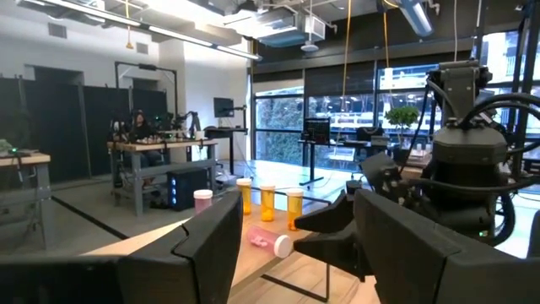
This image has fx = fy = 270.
Prompt: Which way should you move, and how far in each direction, so you point directly at the pink bottle at (276, 243)?
1) 0.007 metres to the left, then 0.160 metres down 2) 0.007 metres to the left, then 0.160 metres up
Response: 1)

Prompt: Going 0.3 metres along the direction the fingers point: short of the pink bottle at (276, 243) still?
1) No 2) Yes
Response: 1)

